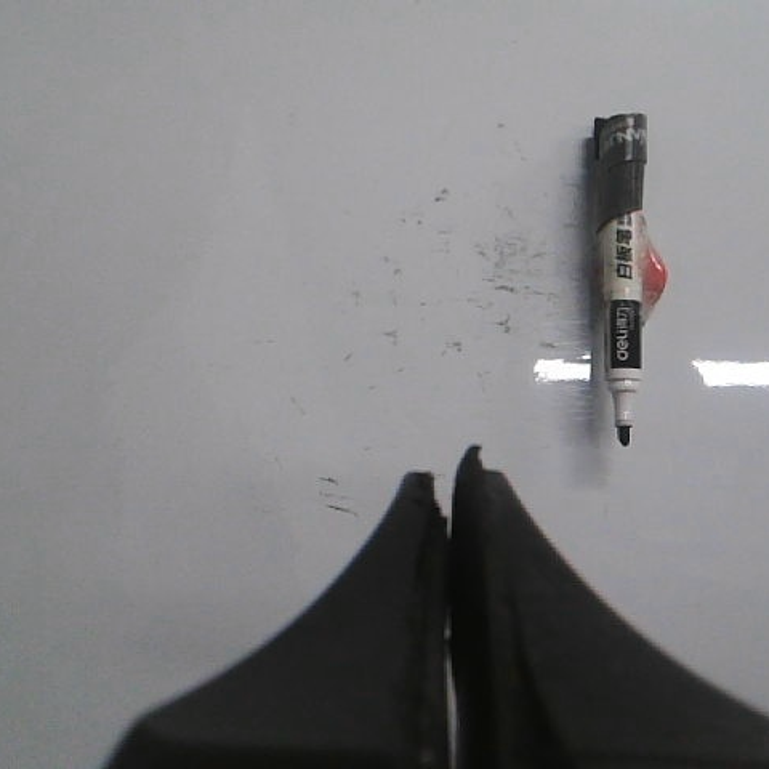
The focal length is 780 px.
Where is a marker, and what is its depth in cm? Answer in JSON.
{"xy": [625, 249], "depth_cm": 32.1}
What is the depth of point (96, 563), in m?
0.338
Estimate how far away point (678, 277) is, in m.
0.345
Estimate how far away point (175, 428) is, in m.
0.342
